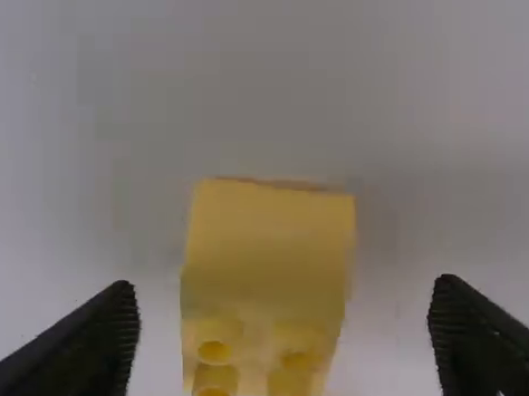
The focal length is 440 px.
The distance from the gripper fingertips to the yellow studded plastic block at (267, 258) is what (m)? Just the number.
0.019
